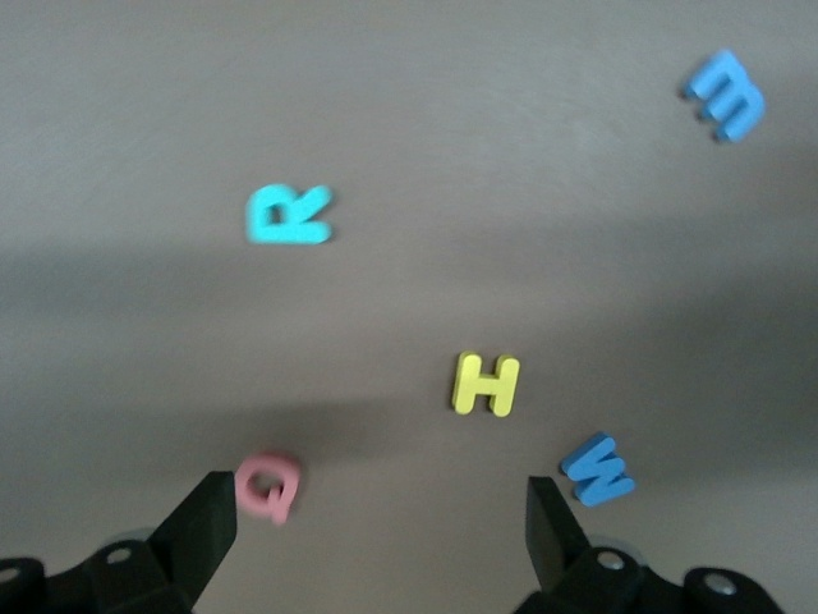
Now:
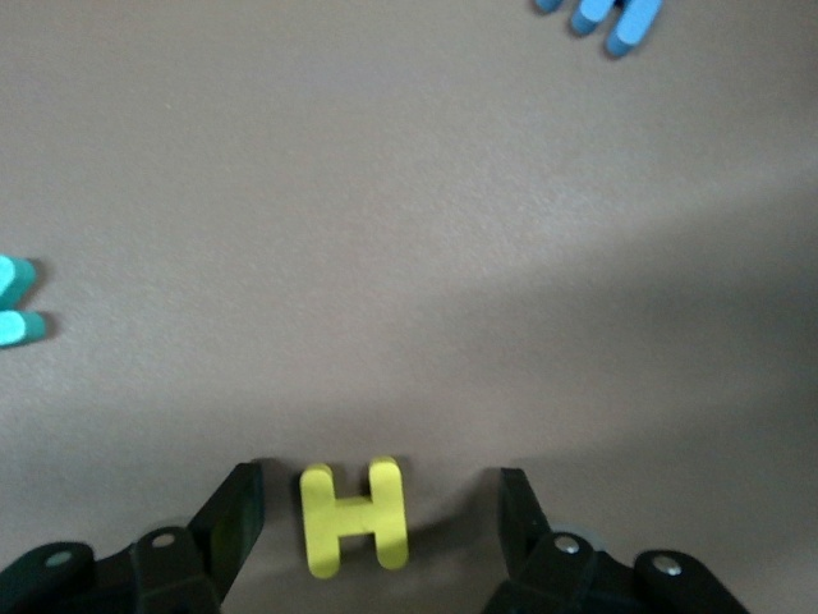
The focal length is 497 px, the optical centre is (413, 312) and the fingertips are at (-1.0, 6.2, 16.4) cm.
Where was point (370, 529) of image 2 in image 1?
[493, 393]
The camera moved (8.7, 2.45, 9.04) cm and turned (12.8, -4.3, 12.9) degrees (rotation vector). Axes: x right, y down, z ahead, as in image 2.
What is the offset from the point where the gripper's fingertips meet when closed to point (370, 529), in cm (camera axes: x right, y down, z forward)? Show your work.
Match in image 1: (493, 393)
Lens distortion: small
Without the rotation = (493, 393) rotated by (-12.8, 4.3, -12.9) degrees = (568, 488)
Disparity in x = 568 - 370 = 198 px
Pixels from centre = 568 - 413 = 155 px
Depth = (focal length * move right - pixels from centre * move ahead) / disparity = (497 * 8.7 - 155 * 9.04) / 198 = (4323.9 - 1401.2) / 198 = 2922.7 / 198 = 14.8 cm
Right of the camera = (x - centre x) * depth / focal length = (370 - 413) * 14.8 / 497 = -1.3 cm
Down from the camera = (y - centre y) * depth / focal length = (529 - 312) * 14.8 / 497 = 6.5 cm
From the fingertips = (right, down, depth) - fingertips = (-1.3, 6.5, 14.8) - (-1.0, 6.2, 16.4) = (-0.3, 0.3, -1.6) cm
If I closed now, would that point be between the fingertips? yes
